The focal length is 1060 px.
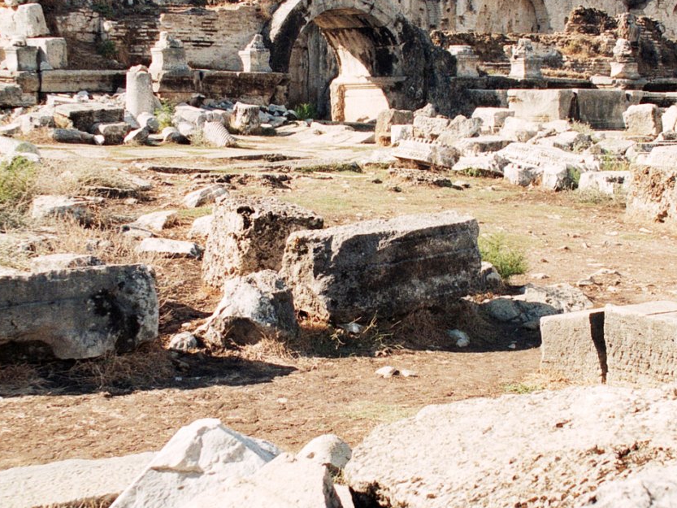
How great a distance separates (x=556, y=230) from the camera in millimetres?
8737

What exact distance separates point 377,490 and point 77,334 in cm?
241

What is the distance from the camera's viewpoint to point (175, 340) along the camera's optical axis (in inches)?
203

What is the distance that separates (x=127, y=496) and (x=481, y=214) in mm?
6873

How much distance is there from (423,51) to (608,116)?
12.5 feet

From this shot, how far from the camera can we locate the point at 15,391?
4533 mm

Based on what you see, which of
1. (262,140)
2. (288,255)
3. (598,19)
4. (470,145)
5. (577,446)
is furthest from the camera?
(598,19)

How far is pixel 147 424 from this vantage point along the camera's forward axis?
419 cm

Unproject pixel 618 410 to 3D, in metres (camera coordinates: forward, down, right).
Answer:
(2.98, 0.45, 0.81)

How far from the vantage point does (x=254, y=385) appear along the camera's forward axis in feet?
15.5

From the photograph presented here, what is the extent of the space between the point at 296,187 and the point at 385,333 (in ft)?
16.0

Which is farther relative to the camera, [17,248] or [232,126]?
[232,126]

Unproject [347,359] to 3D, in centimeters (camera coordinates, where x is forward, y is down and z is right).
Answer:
(518, 52, 5)

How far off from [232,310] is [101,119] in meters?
9.30

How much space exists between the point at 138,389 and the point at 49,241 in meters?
2.34

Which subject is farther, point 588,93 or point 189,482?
point 588,93

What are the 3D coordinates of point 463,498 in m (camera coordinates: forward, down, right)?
(2.55, 0.60, 0.30)

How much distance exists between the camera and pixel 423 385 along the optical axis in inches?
189

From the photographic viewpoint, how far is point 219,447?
118 inches

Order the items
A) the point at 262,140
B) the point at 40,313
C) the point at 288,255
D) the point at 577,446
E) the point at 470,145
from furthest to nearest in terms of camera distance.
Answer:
the point at 262,140 → the point at 470,145 → the point at 288,255 → the point at 40,313 → the point at 577,446

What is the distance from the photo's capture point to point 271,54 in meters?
17.7

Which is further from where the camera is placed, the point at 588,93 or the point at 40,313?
the point at 588,93

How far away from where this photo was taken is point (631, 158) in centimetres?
1210
